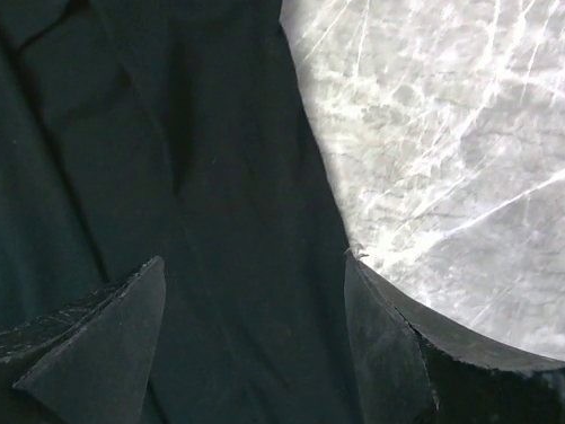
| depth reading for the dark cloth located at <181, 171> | 285mm |
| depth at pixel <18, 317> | 312mm |
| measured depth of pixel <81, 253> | 301mm |
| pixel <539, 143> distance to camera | 267mm |
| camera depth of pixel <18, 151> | 290mm |
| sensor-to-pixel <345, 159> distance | 278mm |
